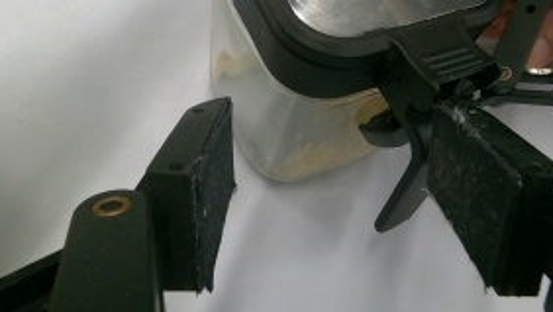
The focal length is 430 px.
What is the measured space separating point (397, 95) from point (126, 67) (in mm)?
133

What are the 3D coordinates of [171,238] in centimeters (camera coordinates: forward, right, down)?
(7.7, -1.9, 1.4)

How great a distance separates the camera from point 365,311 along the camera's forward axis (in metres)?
0.17

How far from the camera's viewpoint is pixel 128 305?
5.3 cm

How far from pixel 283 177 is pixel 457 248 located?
8.3cm

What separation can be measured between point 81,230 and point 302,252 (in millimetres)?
115

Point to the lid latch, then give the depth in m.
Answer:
(438,67), 0.095 m

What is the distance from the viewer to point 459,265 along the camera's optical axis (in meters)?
0.18

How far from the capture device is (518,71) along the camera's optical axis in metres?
0.13

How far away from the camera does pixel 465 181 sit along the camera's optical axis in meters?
0.08

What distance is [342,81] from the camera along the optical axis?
11.2 cm

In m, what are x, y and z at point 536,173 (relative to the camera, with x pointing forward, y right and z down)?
(0.066, 0.041, 0.003)

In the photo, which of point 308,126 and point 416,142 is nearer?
point 416,142

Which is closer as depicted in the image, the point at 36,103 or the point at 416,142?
the point at 416,142

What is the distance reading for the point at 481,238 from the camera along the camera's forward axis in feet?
0.26

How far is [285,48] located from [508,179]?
0.218ft

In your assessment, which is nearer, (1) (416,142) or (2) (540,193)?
(2) (540,193)

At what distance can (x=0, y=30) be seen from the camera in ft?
0.61
